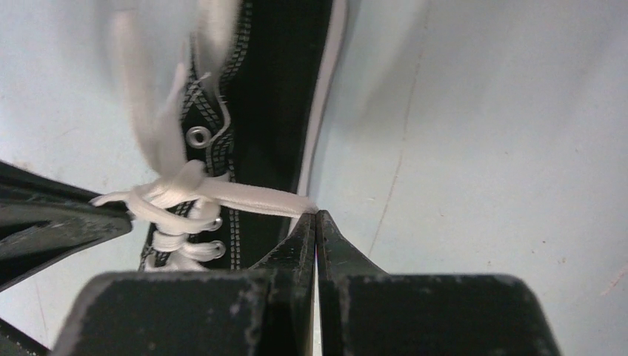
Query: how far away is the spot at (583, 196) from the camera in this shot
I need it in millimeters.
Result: around 149 millimetres
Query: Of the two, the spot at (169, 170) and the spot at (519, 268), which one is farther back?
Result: the spot at (519, 268)
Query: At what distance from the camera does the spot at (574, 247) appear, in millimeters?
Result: around 154 millimetres
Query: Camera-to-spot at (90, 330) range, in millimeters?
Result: around 31 millimetres
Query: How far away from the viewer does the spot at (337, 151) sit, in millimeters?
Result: around 178 millimetres
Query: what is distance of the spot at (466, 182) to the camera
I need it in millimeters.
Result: around 162 millimetres
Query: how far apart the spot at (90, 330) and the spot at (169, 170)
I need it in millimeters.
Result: around 117 millimetres
